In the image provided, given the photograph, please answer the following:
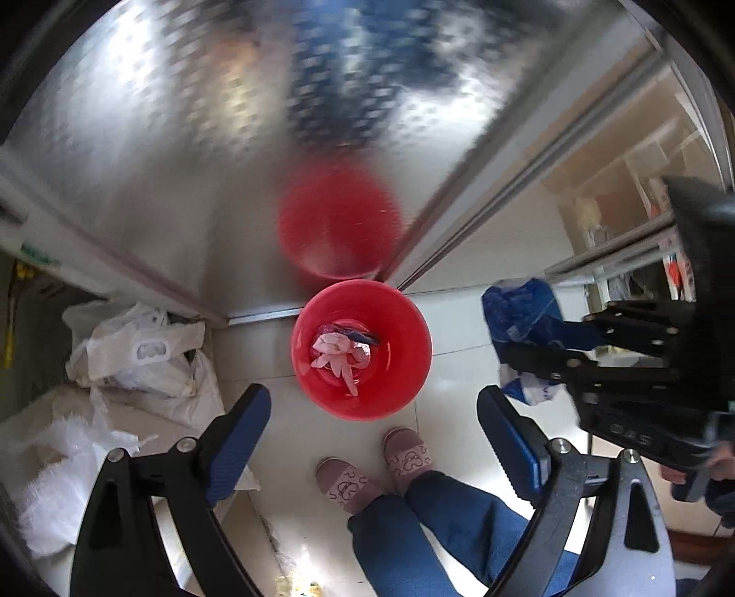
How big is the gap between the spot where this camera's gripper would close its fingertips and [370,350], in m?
0.443

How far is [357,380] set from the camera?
21.97 inches

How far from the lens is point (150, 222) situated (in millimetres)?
146

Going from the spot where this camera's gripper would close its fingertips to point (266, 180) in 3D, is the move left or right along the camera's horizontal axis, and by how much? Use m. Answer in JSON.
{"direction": "left", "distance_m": 0.066}

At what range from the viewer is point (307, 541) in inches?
19.58

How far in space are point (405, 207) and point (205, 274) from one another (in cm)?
22.2

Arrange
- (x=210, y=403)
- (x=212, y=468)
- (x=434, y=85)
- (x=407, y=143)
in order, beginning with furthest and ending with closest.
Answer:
1. (x=210, y=403)
2. (x=407, y=143)
3. (x=434, y=85)
4. (x=212, y=468)

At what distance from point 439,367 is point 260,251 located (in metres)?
0.522

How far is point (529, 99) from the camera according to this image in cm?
10.0

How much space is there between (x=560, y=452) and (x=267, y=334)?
59.3cm

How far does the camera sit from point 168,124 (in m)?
0.080

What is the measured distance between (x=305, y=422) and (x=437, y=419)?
1.016 feet

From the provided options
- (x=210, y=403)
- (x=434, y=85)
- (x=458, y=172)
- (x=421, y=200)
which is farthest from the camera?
(x=210, y=403)

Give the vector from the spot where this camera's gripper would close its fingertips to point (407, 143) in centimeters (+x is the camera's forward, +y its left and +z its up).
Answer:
(1.3, -2.1, 13.2)

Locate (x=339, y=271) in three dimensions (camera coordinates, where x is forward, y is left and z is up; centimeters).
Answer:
(37.2, 4.3, 4.9)

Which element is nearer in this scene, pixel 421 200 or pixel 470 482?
pixel 421 200

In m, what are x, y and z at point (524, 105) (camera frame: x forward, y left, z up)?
(0.105, -0.083, 0.110)

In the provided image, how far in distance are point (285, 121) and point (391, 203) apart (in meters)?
0.120

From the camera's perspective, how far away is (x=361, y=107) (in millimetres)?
111

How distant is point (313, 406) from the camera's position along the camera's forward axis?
0.576 m

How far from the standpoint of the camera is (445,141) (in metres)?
0.144

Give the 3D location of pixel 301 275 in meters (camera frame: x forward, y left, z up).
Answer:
(0.357, 0.092, 0.042)

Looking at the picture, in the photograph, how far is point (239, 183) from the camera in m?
0.148

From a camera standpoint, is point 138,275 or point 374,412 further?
point 374,412

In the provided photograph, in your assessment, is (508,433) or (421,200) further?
(421,200)

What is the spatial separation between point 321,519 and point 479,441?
1.470 ft

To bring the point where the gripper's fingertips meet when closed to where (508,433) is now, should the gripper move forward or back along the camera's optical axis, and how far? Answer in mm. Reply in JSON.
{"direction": "back", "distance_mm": 48}
